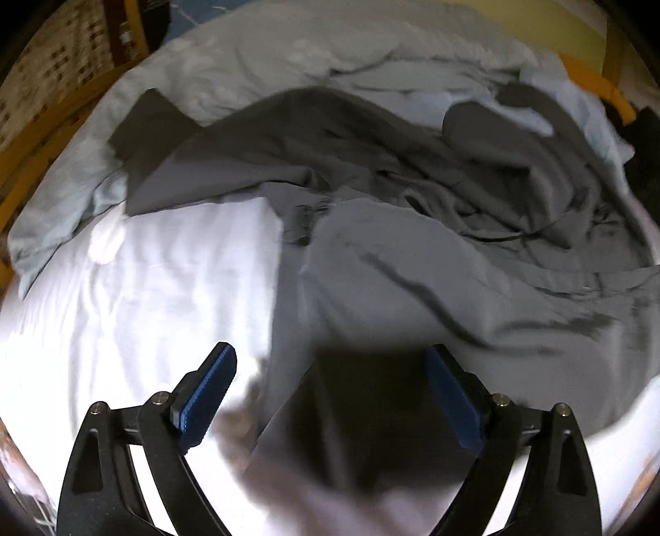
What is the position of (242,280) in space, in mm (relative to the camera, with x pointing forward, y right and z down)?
(199, -70, 5)

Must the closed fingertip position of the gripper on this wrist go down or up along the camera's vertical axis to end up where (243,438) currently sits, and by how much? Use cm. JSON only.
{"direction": "down", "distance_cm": 6.7}

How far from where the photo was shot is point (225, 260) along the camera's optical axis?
8.32 inches

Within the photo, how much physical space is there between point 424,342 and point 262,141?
259 millimetres

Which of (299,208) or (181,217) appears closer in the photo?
(299,208)

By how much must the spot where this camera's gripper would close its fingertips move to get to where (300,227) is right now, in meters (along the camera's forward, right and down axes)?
(0.063, -0.021, -0.072)

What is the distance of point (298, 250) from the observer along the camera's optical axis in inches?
7.20

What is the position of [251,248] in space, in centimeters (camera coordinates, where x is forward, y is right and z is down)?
(21.8, -6.8, -2.4)

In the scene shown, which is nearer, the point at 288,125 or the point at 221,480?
the point at 221,480

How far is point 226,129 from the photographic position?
25.7 centimetres

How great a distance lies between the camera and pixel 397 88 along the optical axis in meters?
0.37

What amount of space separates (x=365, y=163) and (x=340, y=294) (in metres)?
0.17

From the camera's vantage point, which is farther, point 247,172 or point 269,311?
point 247,172

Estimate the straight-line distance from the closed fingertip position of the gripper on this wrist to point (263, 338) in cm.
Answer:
6.1

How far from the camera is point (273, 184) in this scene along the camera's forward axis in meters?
0.23

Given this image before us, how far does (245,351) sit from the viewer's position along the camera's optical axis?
0.17 metres

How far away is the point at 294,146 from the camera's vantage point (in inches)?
9.88

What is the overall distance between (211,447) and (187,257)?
0.549 ft

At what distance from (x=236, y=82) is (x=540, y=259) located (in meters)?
0.51

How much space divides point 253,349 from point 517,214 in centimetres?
27.9

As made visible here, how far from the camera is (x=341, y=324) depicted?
0.14 meters

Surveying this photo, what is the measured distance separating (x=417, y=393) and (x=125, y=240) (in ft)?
1.08

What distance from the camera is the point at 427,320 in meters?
0.13

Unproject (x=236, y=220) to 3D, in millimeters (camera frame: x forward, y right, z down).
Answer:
(240, -91, -55)

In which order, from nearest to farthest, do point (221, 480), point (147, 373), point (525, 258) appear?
point (221, 480), point (147, 373), point (525, 258)

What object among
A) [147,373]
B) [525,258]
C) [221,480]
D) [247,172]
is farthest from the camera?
[247,172]

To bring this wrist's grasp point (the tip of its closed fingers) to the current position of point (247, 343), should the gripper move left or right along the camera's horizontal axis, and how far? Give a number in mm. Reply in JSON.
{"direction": "left", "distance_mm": 56}
